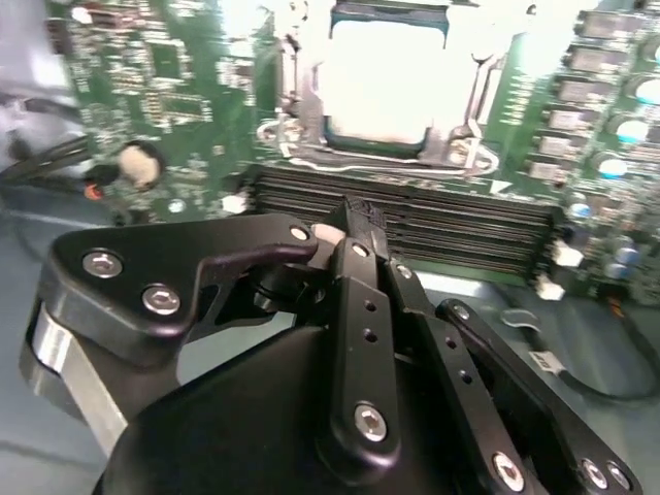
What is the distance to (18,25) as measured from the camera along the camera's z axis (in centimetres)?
19.0

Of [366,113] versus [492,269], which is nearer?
[366,113]

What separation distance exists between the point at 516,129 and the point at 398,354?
11.1 centimetres

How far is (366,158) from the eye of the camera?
175 millimetres

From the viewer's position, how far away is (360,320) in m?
0.085

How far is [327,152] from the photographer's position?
6.95 inches

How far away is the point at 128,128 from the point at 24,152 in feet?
0.292

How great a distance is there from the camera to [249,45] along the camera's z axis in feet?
0.531

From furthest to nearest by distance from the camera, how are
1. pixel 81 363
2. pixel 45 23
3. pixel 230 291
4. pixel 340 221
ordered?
pixel 45 23, pixel 340 221, pixel 230 291, pixel 81 363

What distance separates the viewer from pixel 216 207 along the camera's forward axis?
212 mm

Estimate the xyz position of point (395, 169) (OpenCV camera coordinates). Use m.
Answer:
(0.029, -0.033, 0.178)

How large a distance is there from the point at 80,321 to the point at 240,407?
1.17 inches

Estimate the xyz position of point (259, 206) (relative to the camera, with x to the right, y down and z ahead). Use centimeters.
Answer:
(-3.4, -1.9, 20.1)

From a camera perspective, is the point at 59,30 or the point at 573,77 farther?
the point at 59,30

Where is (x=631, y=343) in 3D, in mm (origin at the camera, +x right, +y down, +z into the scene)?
(133, 43, 177)

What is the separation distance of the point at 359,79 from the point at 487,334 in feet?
0.333

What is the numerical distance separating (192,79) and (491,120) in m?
0.125

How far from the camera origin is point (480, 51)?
0.468 ft

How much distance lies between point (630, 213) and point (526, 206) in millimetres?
42

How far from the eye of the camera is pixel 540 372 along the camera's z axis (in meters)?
0.170

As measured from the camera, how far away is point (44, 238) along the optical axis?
0.216 metres

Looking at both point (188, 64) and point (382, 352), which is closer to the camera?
point (382, 352)

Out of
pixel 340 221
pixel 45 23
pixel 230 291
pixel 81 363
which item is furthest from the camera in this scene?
pixel 45 23
